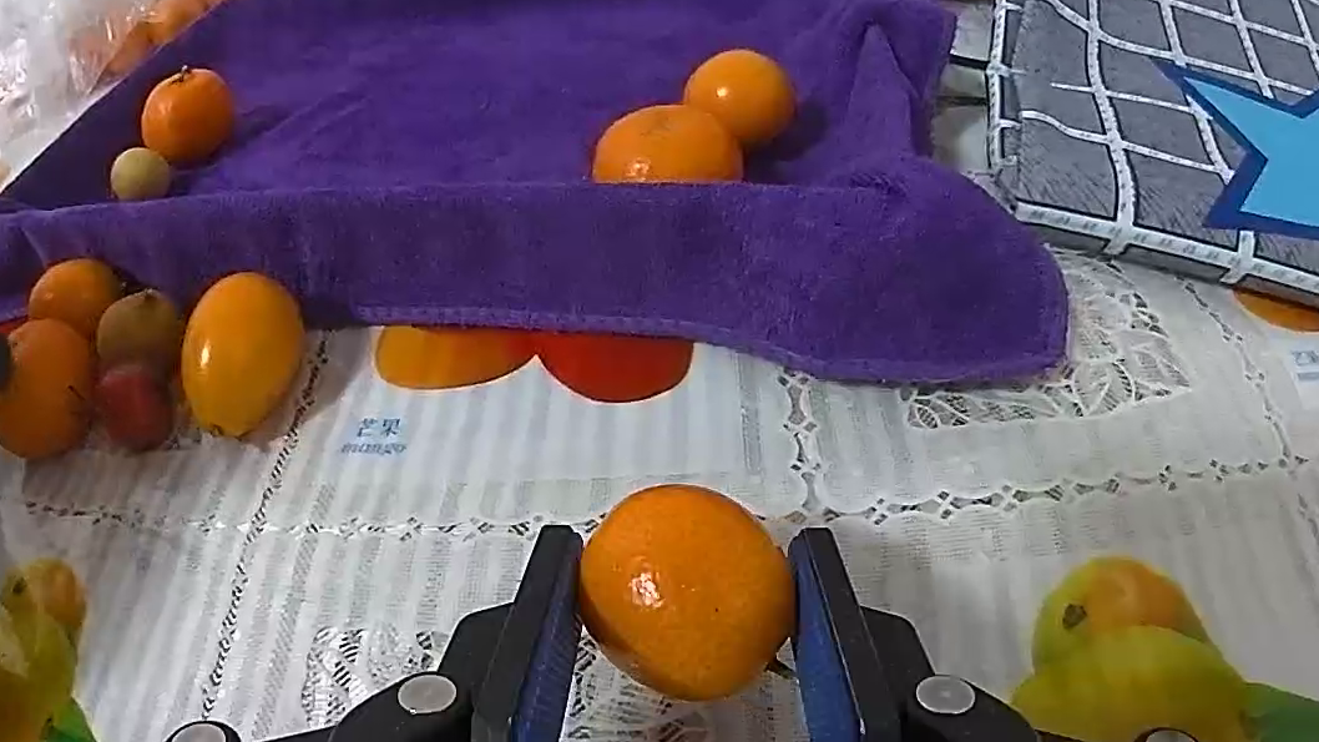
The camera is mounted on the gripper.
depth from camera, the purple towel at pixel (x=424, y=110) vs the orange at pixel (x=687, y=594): farther
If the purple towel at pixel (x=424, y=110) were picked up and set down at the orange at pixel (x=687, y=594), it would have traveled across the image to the right.
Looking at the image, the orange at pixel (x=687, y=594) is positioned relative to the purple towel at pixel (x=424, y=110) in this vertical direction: down.
